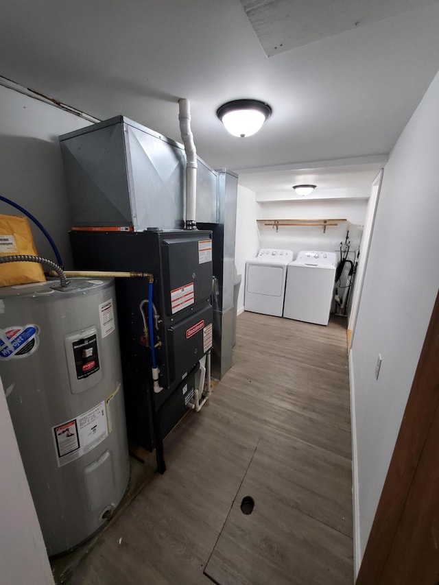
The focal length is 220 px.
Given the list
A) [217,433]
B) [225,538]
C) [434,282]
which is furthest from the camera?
[217,433]

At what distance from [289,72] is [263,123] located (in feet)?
1.55

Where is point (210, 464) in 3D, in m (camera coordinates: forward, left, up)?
(1.47, 0.06, -1.16)

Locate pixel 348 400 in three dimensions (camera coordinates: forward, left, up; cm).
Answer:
(205, -120, -101)

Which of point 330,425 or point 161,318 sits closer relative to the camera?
point 161,318

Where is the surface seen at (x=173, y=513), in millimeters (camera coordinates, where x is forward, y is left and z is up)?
(1208, 252, -1218)

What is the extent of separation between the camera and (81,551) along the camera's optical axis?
1.06 m

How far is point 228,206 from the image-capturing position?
1966 mm

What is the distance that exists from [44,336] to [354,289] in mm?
3924

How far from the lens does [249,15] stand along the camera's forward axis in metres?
0.70

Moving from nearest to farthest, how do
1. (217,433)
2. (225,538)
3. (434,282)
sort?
(434,282), (225,538), (217,433)

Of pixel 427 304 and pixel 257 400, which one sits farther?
pixel 257 400

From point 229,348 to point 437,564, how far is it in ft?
6.44

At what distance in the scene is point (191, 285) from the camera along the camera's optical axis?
1376mm

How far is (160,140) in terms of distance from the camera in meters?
1.28

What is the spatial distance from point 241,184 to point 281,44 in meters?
2.74

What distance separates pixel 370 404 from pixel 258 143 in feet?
7.00

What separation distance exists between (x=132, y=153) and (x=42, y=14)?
18.6 inches

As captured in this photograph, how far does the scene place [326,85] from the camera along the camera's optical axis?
1.14 meters

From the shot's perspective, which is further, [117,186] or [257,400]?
[257,400]

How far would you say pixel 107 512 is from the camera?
115 centimetres

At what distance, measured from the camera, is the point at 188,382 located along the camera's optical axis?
5.76ft

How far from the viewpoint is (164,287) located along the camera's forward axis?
3.85 ft
